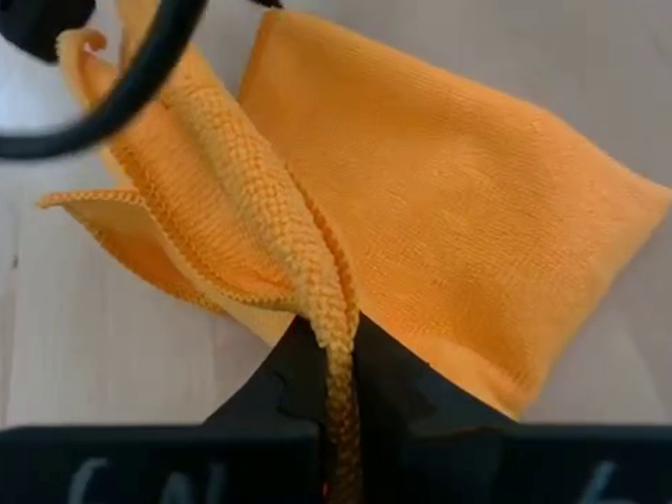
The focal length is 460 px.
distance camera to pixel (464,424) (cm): 5.8
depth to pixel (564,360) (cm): 15.3
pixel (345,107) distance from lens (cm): 18.3
